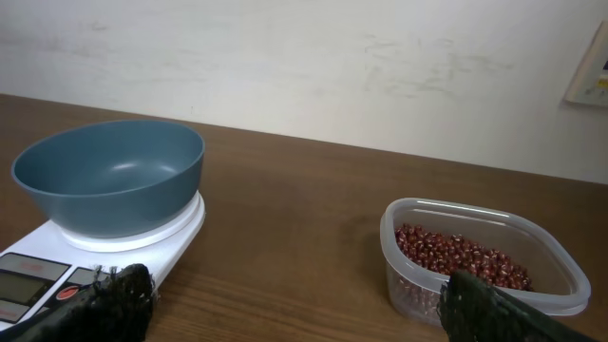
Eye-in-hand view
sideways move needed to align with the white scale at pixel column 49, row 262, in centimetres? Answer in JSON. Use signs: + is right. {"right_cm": -23.3}
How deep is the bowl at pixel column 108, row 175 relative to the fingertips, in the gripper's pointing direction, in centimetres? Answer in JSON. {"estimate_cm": 26.0}
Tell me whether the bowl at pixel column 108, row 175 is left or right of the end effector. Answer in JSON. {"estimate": "left"}
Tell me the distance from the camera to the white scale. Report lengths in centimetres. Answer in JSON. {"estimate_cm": 28.1}
